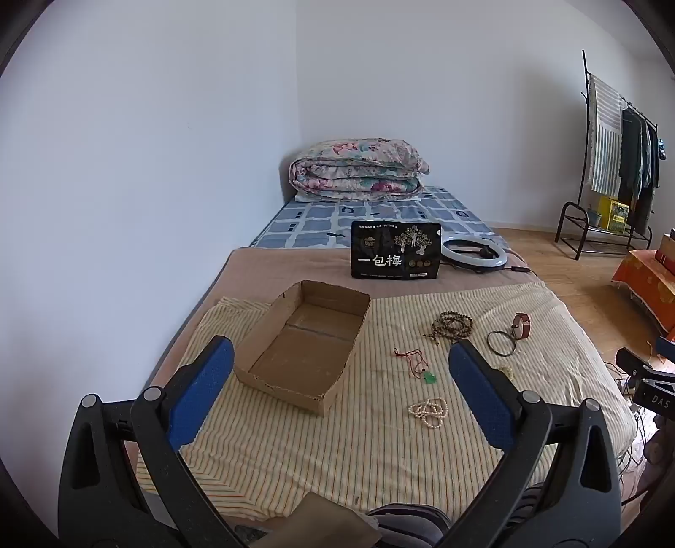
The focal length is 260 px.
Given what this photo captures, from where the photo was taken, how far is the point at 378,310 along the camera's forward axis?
0.56m

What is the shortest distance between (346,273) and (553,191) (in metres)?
2.16

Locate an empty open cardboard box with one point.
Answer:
(278,386)

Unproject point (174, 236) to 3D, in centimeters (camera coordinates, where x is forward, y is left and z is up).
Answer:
(50.7, 37.5, 6.6)

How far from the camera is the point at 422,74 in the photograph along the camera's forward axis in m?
1.36

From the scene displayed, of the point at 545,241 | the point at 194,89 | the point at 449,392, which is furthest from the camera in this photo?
the point at 545,241

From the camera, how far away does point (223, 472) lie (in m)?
0.25

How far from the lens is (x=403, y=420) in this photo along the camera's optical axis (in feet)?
1.10

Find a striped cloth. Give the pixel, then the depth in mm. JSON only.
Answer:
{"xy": [337, 447], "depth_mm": 302}

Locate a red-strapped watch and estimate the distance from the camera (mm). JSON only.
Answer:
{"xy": [521, 326], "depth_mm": 436}

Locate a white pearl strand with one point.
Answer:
[430, 413]

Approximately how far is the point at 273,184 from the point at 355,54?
1.14 meters

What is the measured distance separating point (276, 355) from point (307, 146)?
157.9cm

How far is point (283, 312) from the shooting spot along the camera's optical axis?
0.52 m

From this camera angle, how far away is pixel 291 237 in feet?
3.19

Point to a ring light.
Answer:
(472, 251)

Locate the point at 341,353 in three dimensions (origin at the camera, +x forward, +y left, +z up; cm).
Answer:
(45.4, -0.6, -15.9)

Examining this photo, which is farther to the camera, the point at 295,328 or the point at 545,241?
the point at 545,241

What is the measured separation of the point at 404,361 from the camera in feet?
1.42

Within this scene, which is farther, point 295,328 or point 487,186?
point 487,186

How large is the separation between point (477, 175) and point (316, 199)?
124.9cm

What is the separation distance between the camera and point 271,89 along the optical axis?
1.02m

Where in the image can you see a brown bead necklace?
[452,324]
